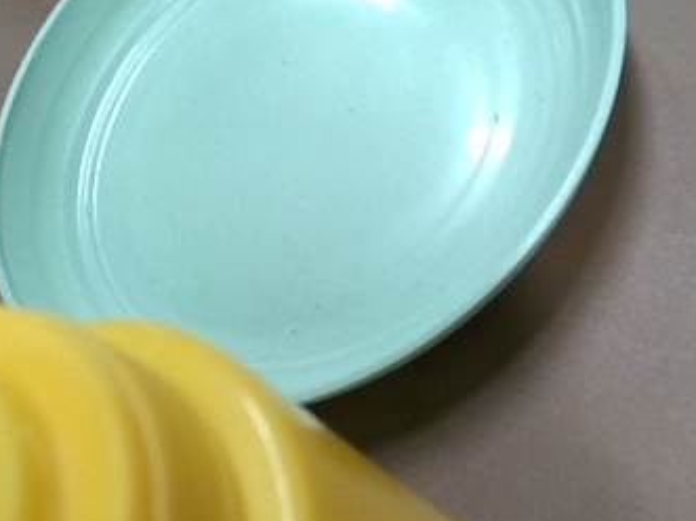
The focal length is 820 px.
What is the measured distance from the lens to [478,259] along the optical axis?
201mm

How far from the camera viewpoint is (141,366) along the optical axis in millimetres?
73

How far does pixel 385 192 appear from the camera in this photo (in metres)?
0.230

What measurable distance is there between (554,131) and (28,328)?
0.550 ft

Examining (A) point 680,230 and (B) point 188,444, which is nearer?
(B) point 188,444

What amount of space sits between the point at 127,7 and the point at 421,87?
11.6 centimetres

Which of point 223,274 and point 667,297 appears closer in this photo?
point 667,297

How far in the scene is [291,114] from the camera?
0.257 m

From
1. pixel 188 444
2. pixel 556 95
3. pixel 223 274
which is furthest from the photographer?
pixel 223 274

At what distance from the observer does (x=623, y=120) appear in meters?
0.217

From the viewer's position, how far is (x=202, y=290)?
0.783 feet

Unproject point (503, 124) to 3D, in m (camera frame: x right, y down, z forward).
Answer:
(0.043, -0.037, 0.223)

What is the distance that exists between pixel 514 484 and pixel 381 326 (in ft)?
0.166

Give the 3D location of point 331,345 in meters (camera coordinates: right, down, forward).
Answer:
(-0.004, 0.022, 0.207)

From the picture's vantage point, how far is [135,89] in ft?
0.941

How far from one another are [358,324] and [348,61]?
91 mm

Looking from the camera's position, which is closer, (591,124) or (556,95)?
(591,124)

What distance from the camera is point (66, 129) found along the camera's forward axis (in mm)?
282

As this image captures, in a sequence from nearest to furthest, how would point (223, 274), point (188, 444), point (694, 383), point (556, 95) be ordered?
point (188, 444) < point (694, 383) < point (556, 95) < point (223, 274)

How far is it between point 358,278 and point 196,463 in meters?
0.156

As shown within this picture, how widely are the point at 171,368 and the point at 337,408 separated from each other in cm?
14.1

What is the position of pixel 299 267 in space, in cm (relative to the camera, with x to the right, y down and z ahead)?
(-1.3, 0.2, 22.9)

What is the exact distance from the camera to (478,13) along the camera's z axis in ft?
0.800
